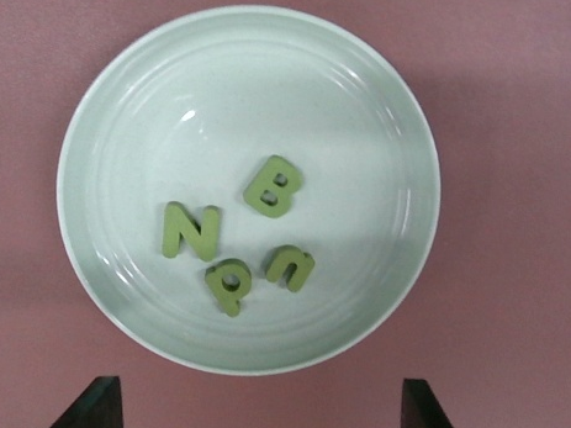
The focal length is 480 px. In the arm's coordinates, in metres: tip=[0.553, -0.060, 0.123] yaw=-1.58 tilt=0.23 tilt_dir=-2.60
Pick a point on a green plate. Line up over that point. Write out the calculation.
Green plate: pixel (127, 110)
Spot straight below the gripper: (248, 276)
Error right in the image ≈ -0.058 m
Error up in the image ≈ 0.095 m
Image right, in the arm's axes = (cos(yaw), sin(yaw)) = (cos(-1.58), sin(-1.58)) = (-0.009, -1.000)
Image up, in the arm's axes = (-sin(yaw), cos(yaw)) = (1.000, -0.009)
Move = error right × image right + error up × image up = -0.058 × (-0.009, -1.000) + 0.095 × (1.000, -0.009) = (0.096, 0.057) m
Goal = tip + move = (0.553, -0.060) + (0.096, 0.057) = (0.649, -0.003) m
Length of the move = √(0.096² + 0.057²) = 0.112 m
Lined up before the move (within 0.02 m)? 0.112 ≥ 0.02, so no
